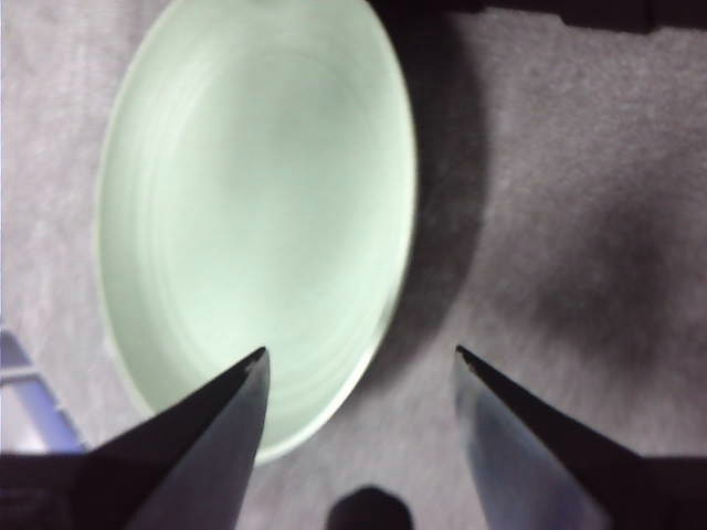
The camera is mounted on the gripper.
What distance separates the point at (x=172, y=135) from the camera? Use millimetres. 254 millimetres.
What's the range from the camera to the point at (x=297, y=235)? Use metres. 0.206 metres.
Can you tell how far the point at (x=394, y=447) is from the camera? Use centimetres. 17.9 centimetres.
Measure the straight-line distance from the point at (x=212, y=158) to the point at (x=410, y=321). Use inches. 5.2 inches.
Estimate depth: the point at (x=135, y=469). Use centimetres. 6.7 centimetres.
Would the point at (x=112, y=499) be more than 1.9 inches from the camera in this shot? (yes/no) Yes.
